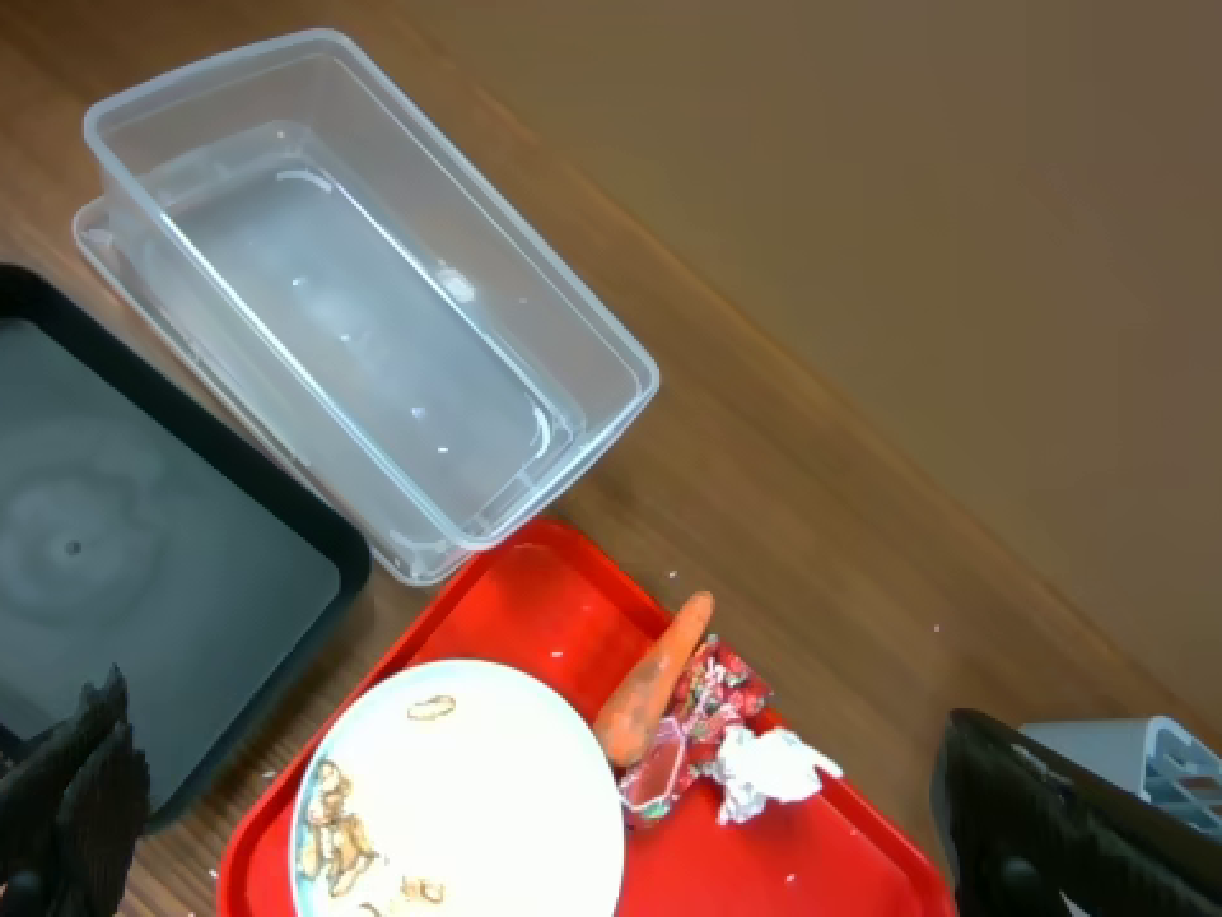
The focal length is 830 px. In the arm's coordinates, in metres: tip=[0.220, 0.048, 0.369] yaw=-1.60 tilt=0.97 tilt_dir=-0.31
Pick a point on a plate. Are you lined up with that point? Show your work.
Plate: at (474, 790)
Going straight down, the gripper lands at: (241, 835)
Offset right in the picture: about 0.121 m
Offset up in the picture: about 0.027 m
Picture right, in the arm's axes = (cos(yaw), sin(yaw)) = (cos(-1.60), sin(-1.60)) = (-0.029, -1.000)
Picture up, in the arm's axes = (-sin(yaw), cos(yaw)) = (1.000, -0.029)
Move = offset right * picture right + offset up * picture up = 0.121 * (-0.029, -1.000) + 0.027 * (1.000, -0.029) = (0.023, -0.122) m
Target = tip + move = (0.220, 0.048) + (0.023, -0.122) = (0.243, -0.074) m
Distance to move = sqrt(0.023^2 + (-0.122)^2) = 0.124 m
Lined up (within 0.02 m)? 0.124 >= 0.02, so no
